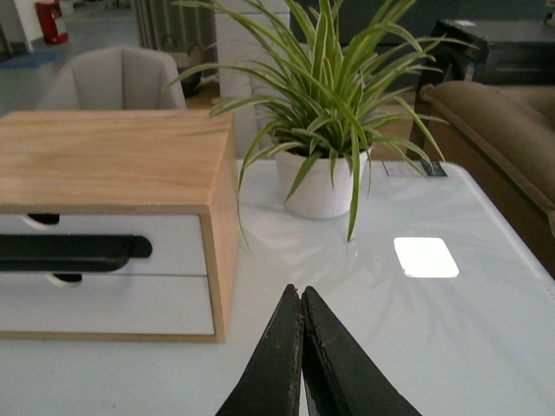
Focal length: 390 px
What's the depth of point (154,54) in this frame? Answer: 45.3 inches
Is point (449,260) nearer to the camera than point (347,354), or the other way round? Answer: Point (347,354)
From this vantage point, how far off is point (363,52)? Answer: 21.8 inches
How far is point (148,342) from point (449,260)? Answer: 18.7 inches
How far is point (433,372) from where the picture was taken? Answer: 18.4 inches
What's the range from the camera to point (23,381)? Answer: 17.3 inches
